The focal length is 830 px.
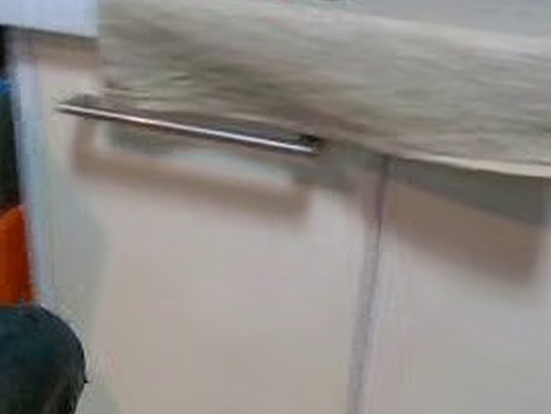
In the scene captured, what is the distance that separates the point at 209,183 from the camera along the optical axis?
638mm

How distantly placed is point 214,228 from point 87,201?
4.56 inches

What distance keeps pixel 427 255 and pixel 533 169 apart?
113 mm

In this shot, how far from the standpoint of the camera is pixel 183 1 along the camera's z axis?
0.582 metres

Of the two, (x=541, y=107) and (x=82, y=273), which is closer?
(x=541, y=107)

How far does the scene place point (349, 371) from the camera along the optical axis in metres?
0.654

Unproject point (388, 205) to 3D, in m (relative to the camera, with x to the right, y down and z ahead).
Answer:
(0.079, 0.000, 0.588)

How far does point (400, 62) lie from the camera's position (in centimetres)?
52.3

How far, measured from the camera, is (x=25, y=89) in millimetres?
672

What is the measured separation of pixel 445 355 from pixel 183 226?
0.741ft

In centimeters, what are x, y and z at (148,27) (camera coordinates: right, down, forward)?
(-8.7, -12.3, 59.0)

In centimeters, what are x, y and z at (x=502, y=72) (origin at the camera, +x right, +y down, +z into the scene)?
(13.4, -7.8, 49.9)

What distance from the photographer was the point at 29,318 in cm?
9.4

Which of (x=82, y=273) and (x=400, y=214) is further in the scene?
(x=82, y=273)

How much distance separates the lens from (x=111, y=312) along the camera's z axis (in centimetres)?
73.0

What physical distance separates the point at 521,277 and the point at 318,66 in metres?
0.198

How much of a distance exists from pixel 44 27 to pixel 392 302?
1.079ft

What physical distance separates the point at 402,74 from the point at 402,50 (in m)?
0.015

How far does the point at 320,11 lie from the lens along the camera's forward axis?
55.1cm

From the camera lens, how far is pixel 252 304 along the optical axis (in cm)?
66.5

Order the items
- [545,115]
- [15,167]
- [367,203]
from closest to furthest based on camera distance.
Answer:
1. [545,115]
2. [367,203]
3. [15,167]

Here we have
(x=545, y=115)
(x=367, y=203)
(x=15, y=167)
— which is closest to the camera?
(x=545, y=115)
